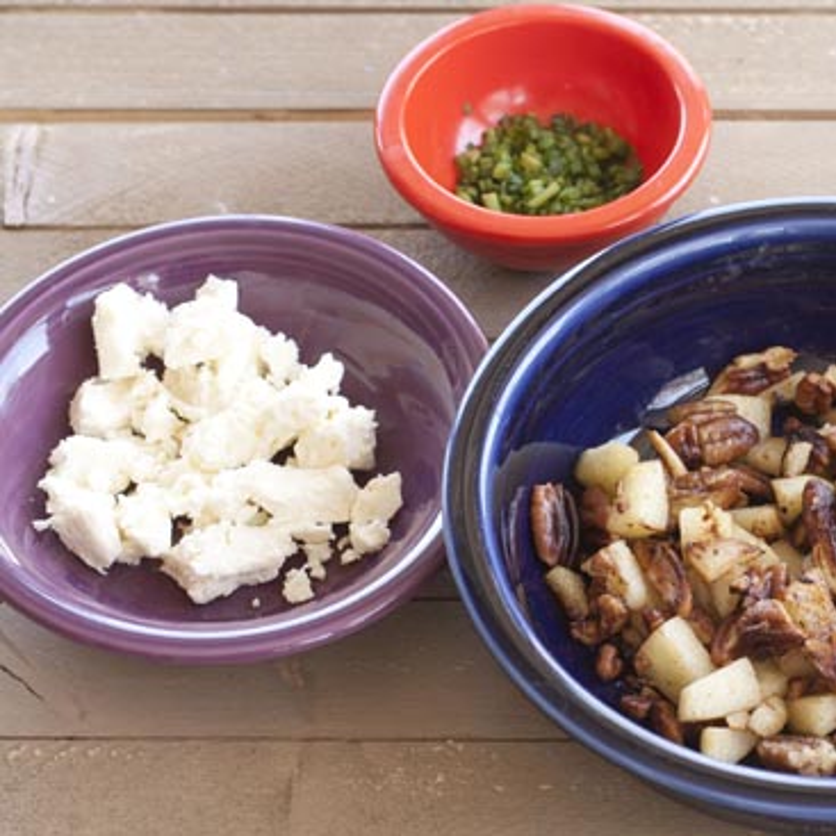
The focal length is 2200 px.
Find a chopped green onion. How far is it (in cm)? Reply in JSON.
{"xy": [547, 167], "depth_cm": 71.1}
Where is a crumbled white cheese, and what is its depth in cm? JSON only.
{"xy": [212, 449], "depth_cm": 62.8}
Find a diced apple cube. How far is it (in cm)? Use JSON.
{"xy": [720, 693], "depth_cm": 55.7}
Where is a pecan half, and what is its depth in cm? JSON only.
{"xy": [828, 536], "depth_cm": 58.6}
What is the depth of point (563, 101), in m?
0.748
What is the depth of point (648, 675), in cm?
57.3
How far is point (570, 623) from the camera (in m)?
0.588
